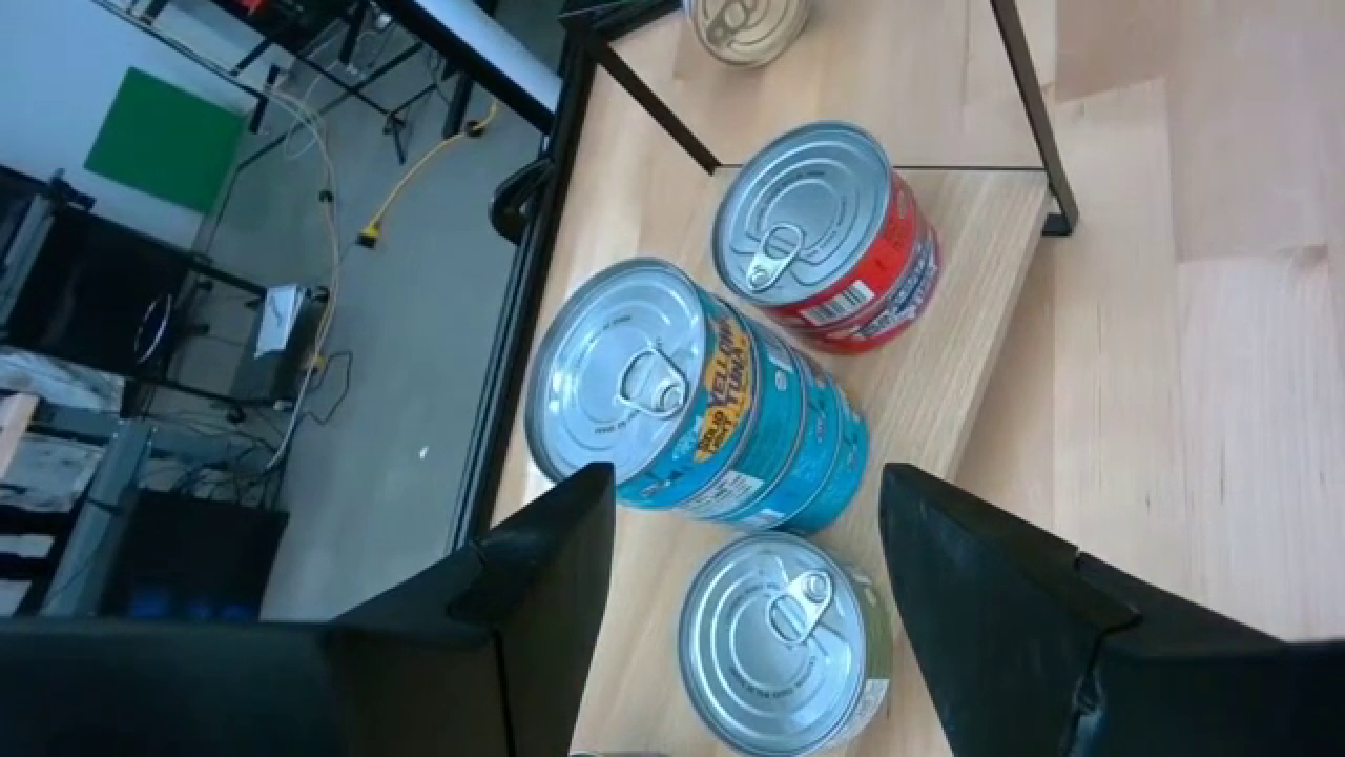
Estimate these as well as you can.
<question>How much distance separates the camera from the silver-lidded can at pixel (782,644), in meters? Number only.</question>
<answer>0.260</answer>
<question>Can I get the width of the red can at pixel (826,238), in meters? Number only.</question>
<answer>0.102</answer>
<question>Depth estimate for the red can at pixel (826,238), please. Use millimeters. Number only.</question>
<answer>274</answer>
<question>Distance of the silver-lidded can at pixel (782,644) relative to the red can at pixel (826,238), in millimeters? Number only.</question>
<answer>160</answer>
